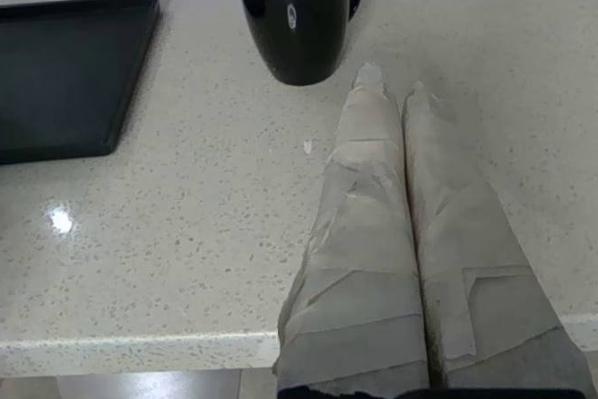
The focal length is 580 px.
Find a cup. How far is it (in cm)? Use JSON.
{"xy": [299, 12], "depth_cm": 44.1}
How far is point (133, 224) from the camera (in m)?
0.40
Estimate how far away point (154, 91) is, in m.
0.51
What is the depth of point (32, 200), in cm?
42.0
